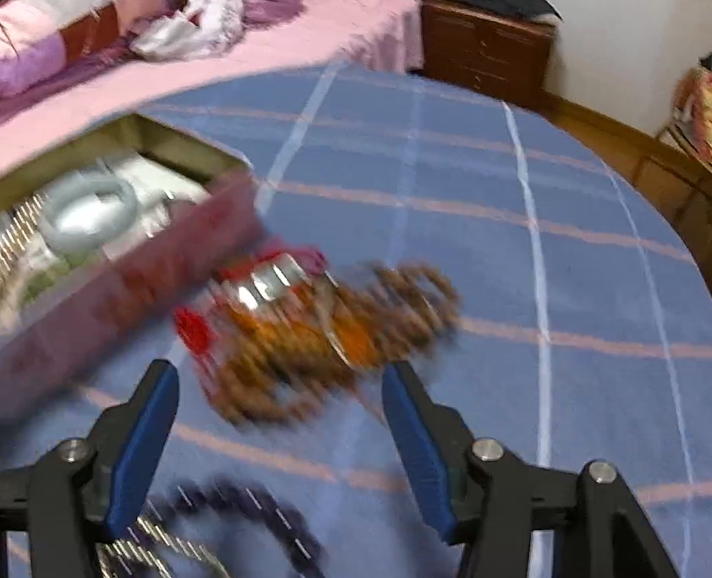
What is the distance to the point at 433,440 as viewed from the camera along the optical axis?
0.085 metres

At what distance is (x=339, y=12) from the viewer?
1153 mm

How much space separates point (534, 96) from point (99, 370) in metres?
1.696

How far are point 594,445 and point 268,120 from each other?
333 millimetres

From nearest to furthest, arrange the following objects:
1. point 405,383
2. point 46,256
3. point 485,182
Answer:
point 405,383 → point 46,256 → point 485,182

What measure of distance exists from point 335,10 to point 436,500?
4.783 feet

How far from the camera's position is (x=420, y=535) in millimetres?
148

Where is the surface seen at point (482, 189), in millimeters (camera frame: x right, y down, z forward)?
(93, -70, 289)

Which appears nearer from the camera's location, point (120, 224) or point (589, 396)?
point (589, 396)

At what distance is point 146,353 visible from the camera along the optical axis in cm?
19.0

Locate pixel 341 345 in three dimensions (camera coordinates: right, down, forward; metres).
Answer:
(-0.006, 0.025, 0.184)

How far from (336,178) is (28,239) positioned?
0.732ft

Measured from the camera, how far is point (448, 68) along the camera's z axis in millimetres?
1494

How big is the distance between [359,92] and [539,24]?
1.447 metres

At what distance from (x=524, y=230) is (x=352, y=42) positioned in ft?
3.162

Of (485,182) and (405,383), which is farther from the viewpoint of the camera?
(485,182)

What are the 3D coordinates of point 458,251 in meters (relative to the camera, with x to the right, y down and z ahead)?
(0.063, -0.022, 0.251)

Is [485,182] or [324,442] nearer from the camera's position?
[324,442]

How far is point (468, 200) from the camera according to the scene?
0.921 ft

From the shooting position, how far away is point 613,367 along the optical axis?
0.200m

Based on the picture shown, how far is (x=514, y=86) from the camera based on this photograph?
1434 millimetres

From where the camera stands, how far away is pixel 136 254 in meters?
0.174

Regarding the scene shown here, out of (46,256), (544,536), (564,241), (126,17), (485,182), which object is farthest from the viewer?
(126,17)
